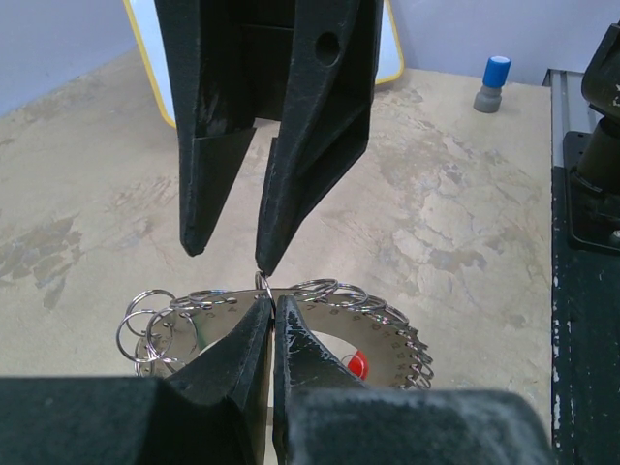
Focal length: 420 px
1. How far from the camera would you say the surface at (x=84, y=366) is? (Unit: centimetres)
28.5 centimetres.
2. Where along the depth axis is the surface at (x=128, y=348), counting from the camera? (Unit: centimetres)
29.6 centimetres.
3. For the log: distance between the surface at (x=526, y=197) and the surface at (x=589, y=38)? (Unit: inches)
13.2 inches.
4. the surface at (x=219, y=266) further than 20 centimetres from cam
Yes.
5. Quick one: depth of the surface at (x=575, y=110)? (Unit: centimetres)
54.6 centimetres.
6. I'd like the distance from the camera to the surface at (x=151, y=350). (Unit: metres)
0.169 metres.
